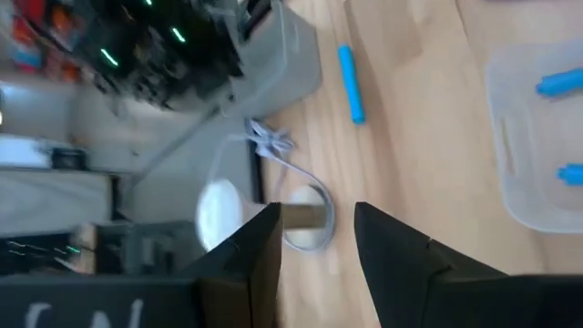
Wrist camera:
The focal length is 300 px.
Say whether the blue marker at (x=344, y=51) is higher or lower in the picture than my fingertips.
higher
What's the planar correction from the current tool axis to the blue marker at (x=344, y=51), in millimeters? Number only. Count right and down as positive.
[62, -67]
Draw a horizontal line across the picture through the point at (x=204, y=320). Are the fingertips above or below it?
above
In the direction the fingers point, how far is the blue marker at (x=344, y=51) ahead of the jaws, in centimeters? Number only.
36.0
